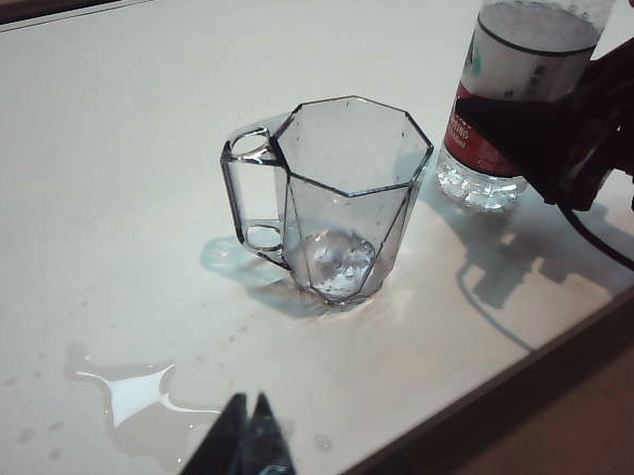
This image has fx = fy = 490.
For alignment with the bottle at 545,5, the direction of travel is right.
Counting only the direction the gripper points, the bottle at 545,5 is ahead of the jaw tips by 21.4 centimetres.
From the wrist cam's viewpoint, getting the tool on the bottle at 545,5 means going up.
